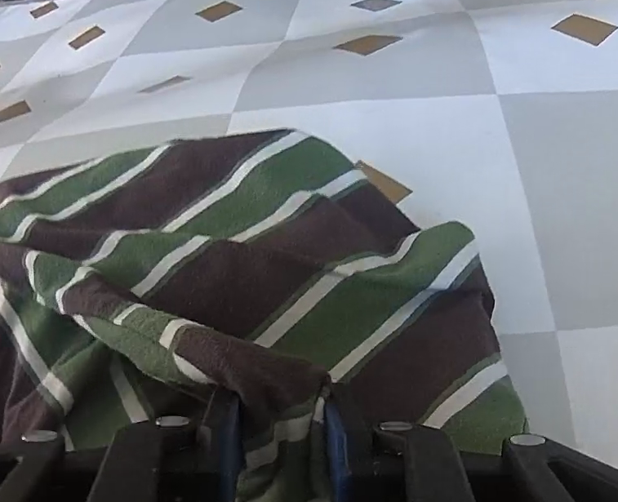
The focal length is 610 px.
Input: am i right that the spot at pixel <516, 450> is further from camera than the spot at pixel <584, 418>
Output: no
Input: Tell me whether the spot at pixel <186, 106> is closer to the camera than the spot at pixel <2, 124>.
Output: yes
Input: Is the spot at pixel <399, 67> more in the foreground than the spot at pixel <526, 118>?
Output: no
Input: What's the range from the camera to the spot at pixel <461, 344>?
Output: about 16.6 cm
